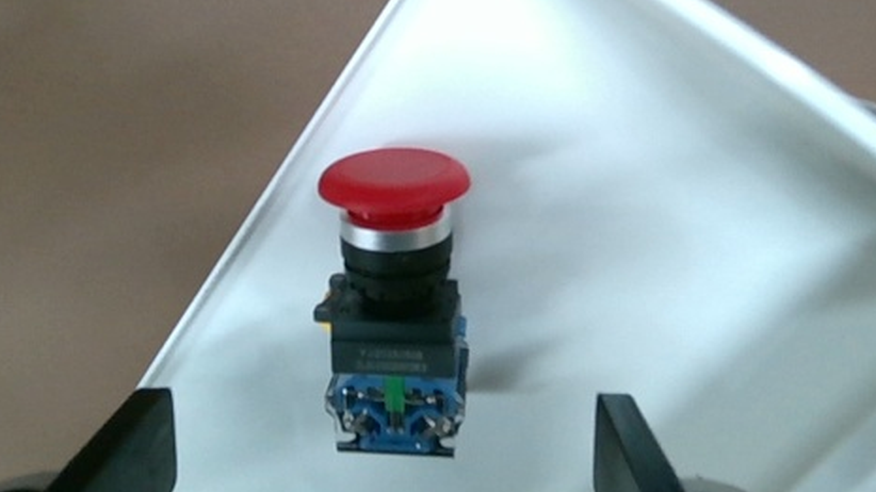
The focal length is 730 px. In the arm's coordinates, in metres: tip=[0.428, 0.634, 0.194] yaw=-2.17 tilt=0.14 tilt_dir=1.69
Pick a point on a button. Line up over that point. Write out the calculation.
Button: pixel (392, 279)
Going straight down, the gripper lands at: (409, 352)
Offset right in the image ≈ -0.003 m
Offset up in the image ≈ 0.022 m
Image right, in the arm's axes = (cos(yaw), sin(yaw)) = (cos(-2.17), sin(-2.17)) = (-0.564, -0.826)
Image up, in the arm's axes = (-sin(yaw), cos(yaw)) = (0.826, -0.564)
Move = offset right × image right + offset up × image up = -0.003 × (-0.564, -0.826) + 0.022 × (0.826, -0.564) = (0.020, -0.010) m
Goal = tip + move = (0.428, 0.634) + (0.020, -0.010) = (0.448, 0.624) m
Distance to move = √(0.020² + (-0.010)²) = 0.022 m
Already lined up (within 0.02 m)? 0.022 ≥ 0.02, so no
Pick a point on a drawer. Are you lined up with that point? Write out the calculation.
Drawer: pixel (643, 261)
Going straight down, the gripper lands at: (409, 352)
Offset right in the image ≈ 0.066 m
Offset up in the image ≈ 0.013 m
Image right, in the arm's axes = (cos(yaw), sin(yaw)) = (cos(-2.17), sin(-2.17)) = (-0.564, -0.826)
Image up, in the arm's axes = (-sin(yaw), cos(yaw)) = (0.826, -0.564)
Move = offset right × image right + offset up × image up = 0.066 × (-0.564, -0.826) + 0.013 × (0.826, -0.564) = (-0.026, -0.062) m
Goal = tip + move = (0.428, 0.634) + (-0.026, -0.062) = (0.402, 0.572) m
Distance to move = √((-0.026)² + (-0.062)²) = 0.067 m
Lined up (within 0.02 m)? 0.067 ≥ 0.02, so no
